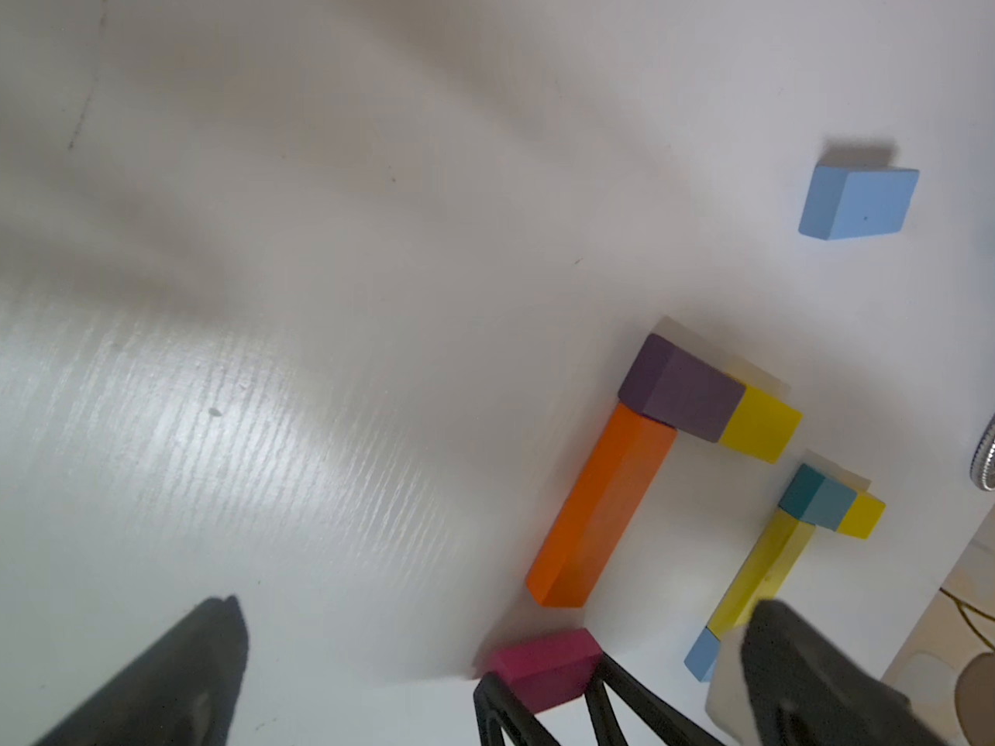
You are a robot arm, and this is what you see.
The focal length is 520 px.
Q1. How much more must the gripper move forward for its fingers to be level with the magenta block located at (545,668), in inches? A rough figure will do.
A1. Around 3 inches.

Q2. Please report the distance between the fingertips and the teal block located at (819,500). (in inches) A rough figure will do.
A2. Around 12 inches.

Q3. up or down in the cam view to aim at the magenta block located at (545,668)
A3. Down.

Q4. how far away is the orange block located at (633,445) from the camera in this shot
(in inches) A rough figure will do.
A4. Around 8 inches.

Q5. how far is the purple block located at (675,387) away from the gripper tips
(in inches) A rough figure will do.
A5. Around 6 inches.

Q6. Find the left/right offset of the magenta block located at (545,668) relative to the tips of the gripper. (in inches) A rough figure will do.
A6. Right 1 inch.

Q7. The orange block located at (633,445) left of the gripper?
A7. No.

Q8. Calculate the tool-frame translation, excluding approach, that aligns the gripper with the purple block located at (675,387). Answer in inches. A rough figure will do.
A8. It's 3 inches right and 1 inch down in the gripper's frame.

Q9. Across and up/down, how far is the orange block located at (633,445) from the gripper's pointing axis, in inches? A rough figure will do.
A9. It's 2 inches right and 2 inches down.

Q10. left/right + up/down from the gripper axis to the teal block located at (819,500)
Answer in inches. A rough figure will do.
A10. The in-plane displacement from the gripper axis to the teal block located at (819,500) amounts to 8 inches right and 6 inches down.

